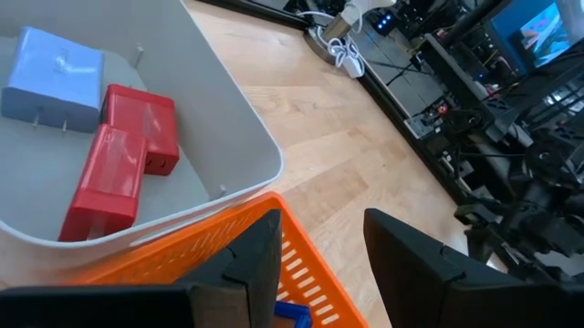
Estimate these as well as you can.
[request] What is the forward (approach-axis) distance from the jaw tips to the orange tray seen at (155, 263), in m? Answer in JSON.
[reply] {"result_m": 0.026}
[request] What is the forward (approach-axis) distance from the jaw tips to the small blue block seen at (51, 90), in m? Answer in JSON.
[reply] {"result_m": 0.084}
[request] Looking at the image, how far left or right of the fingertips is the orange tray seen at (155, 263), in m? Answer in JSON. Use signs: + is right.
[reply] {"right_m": -0.080}
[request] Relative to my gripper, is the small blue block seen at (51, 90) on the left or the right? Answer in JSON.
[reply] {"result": "left"}
